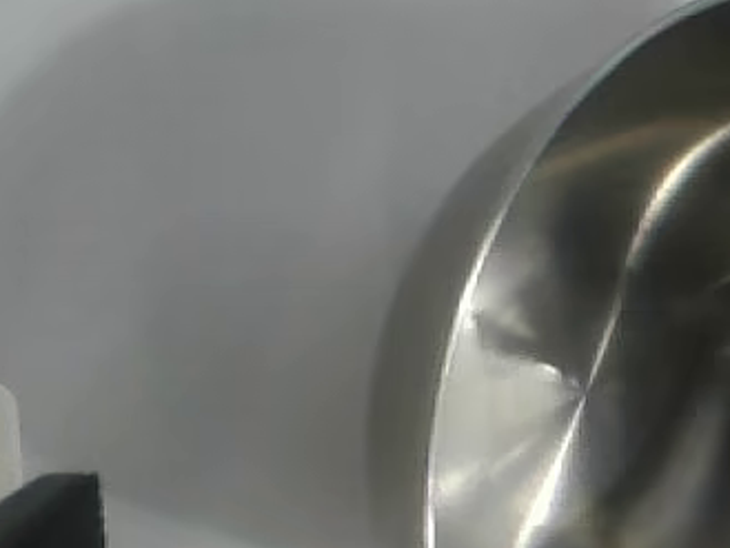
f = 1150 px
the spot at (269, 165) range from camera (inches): 12.9
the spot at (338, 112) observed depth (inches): 13.2
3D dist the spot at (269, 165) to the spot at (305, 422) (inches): 2.9
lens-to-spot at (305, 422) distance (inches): 13.2
